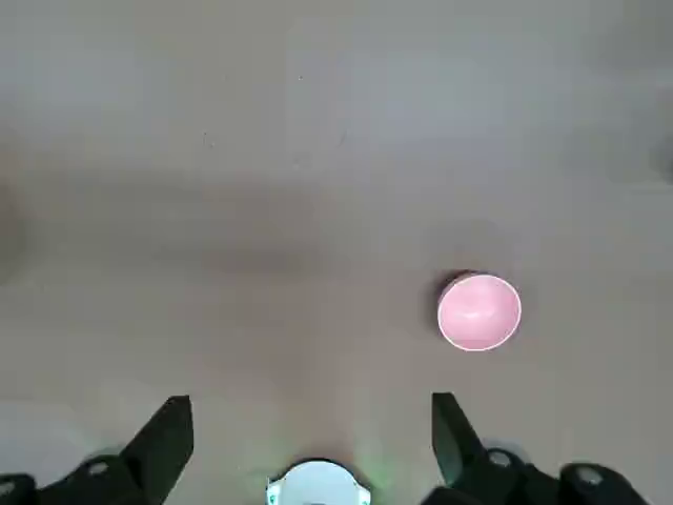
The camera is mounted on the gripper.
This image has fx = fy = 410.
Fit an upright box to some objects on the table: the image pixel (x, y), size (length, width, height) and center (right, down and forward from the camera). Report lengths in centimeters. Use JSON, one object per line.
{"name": "pink bowl", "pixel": [476, 311], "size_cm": [12.0, 11.8, 2.5], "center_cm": [21.8, 9.1, 62.7]}

